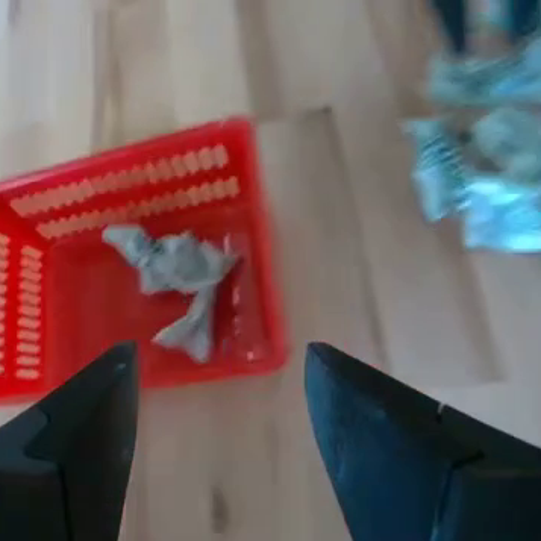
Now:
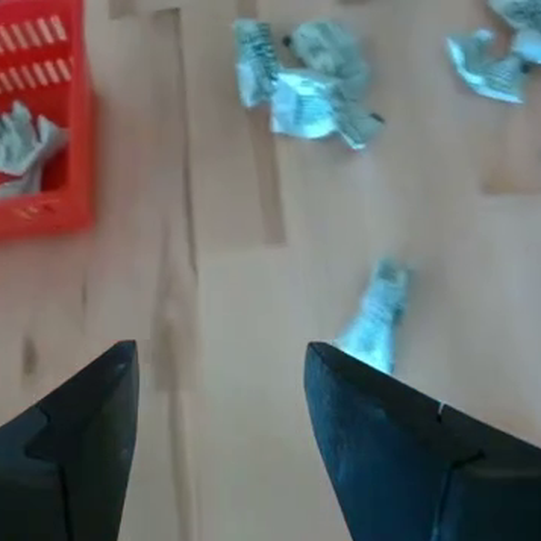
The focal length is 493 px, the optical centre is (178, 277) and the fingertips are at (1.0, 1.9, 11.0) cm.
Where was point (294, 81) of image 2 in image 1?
[490, 189]
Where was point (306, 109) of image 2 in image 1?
[508, 219]
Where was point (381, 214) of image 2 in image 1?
out of view
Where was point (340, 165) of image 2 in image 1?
out of view
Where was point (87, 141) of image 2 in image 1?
[264, 272]
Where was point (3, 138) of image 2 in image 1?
[165, 269]
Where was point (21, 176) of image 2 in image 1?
[189, 313]
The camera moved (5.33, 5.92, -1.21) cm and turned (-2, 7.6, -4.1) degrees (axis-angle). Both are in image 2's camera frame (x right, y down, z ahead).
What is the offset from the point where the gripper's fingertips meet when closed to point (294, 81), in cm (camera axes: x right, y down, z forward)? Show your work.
In image 1: (490, 189)
Lens distortion: small
Corrected for the turn = (490, 189) rotated by (2, -7.6, 4.1) degrees = (412, 197)
Parallax in x = 412 − 294 = 118 px
Pixels from centre = 412 − 178 = 234 px
Depth = (focal length × move right − pixels from centre × move ahead) ÷ parallax = (493 × 5.33 − 234 × (-1.21)) ÷ 118 = (2627.69 − (-283.14)) ÷ 118 = 2910.83 ÷ 118 = 24.7 cm
Right of the camera = (x − centre x) × depth ÷ focal length = (294 − 178) × 24.7 ÷ 493 = 5.8 cm
Down from the camera = (y − centre y) × depth ÷ focal length = (81 − 277) × 24.7 ÷ 493 = -9.8 cm
Offset = (right, down, depth) − fingertips = (5.8, -9.8, 24.7) − (1.0, 1.9, 11.0) = (4.8, -11.7, 13.7) cm
Between the fingers? no
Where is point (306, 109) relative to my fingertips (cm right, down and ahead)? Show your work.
In image 1: (508, 219)
Lens distortion: small
Corrected for the turn = (508, 219) rotated by (2, -7.6, 4.1) degrees = (425, 226)
Parallax in x = 425 − 306 = 119 px
Pixels from centre = 425 − 178 = 247 px
Depth = (focal length × move right − pixels from centre × move ahead) ÷ parallax = (493 × 5.33 − 247 × (-1.21)) ÷ 119 = (2627.69 − (-298.87)) ÷ 119 = 2926.56 ÷ 119 = 24.6 cm
Right of the camera = (x − centre x) × depth ÷ focal length = (306 − 178) × 24.6 ÷ 493 = 6.4 cm
Down from the camera = (y − centre y) × depth ÷ focal length = (109 − 277) × 24.6 ÷ 493 = -8.4 cm
Offset = (right, down, depth) − fingertips = (6.4, -8.4, 24.6) − (1.0, 1.9, 11.0) = (5.4, -10.3, 13.6) cm
Between the fingers? no
